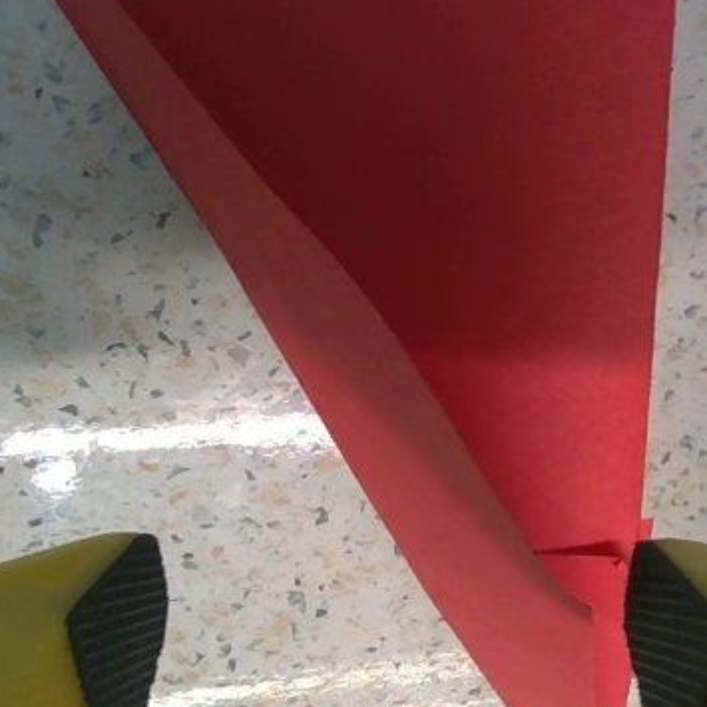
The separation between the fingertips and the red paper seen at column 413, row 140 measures 2.4 in.
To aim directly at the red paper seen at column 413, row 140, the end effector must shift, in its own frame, up.
